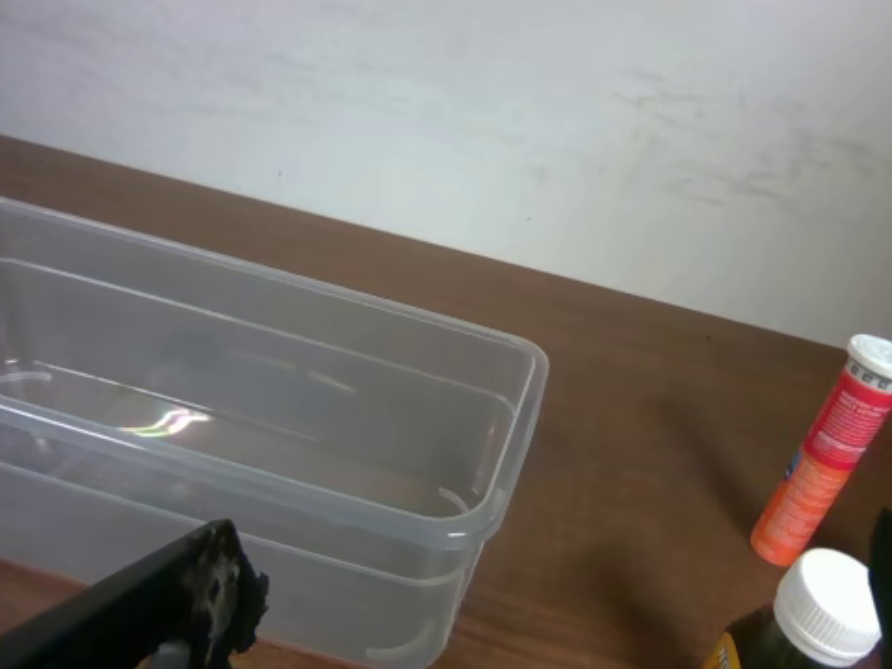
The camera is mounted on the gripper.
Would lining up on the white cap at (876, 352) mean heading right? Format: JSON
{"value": true}
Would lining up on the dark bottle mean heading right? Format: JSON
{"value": true}
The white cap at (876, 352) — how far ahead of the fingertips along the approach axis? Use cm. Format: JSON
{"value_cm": 18.1}
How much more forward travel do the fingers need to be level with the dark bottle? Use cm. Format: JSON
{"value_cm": 5.4}
